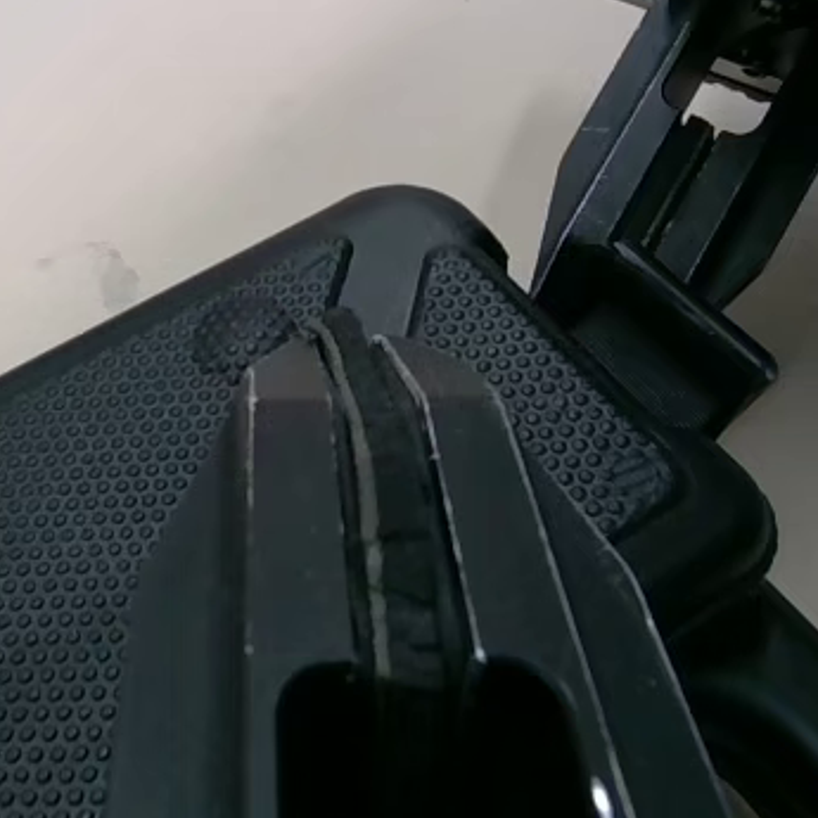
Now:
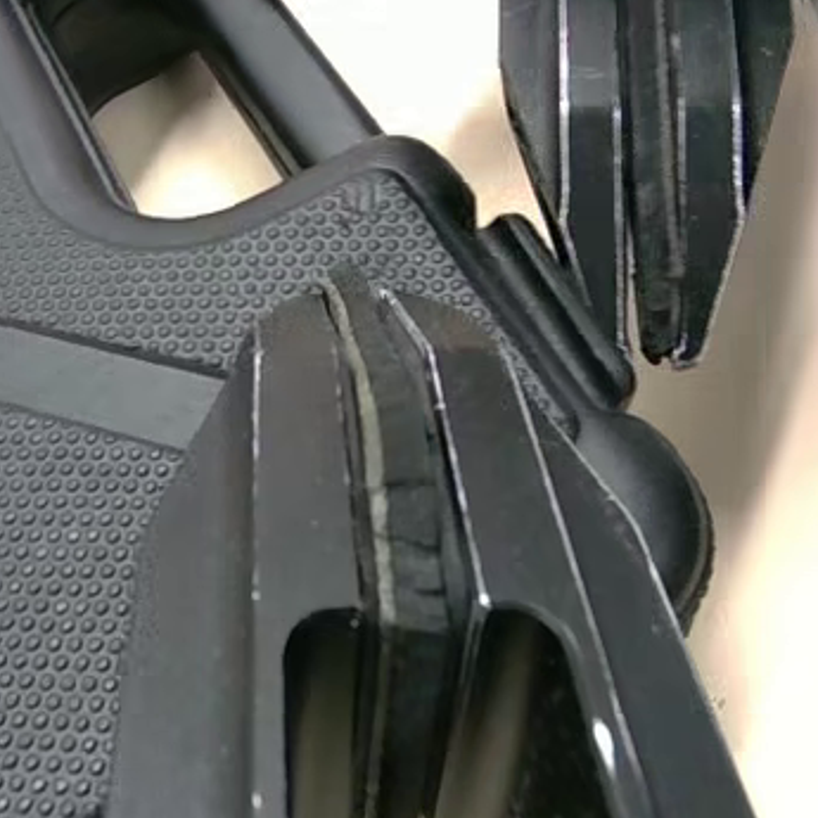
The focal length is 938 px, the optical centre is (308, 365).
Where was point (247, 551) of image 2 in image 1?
on the gripper
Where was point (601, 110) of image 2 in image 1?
moved
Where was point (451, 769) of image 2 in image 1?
on the gripper
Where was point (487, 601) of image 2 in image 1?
on the gripper
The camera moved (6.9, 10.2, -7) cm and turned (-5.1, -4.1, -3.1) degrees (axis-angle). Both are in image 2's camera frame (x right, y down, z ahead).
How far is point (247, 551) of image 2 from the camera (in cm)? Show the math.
Match in image 1: it moves with the camera, so can't triangulate
Depth by eye ≈ 6.6 cm
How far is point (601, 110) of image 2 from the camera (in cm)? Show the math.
Match in image 1: it moved, so can't triangulate
Depth by eye ≈ 11.8 cm
